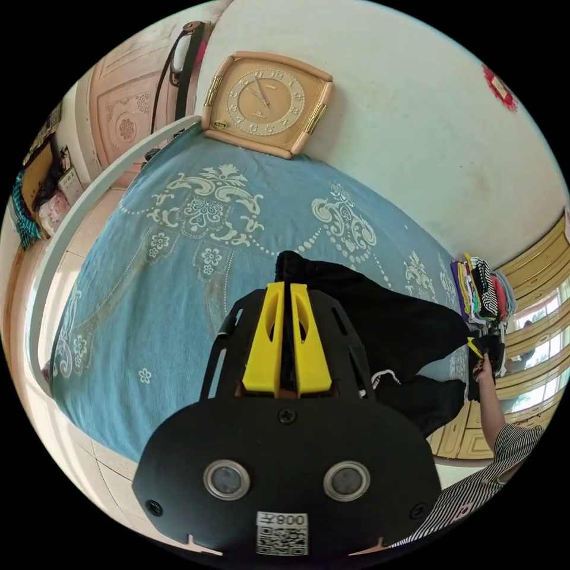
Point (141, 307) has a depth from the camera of 19 cm.
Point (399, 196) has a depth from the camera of 56 cm.
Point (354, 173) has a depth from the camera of 52 cm.
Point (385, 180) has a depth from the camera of 51 cm.
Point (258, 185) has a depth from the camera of 35 cm.
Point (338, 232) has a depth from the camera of 38 cm.
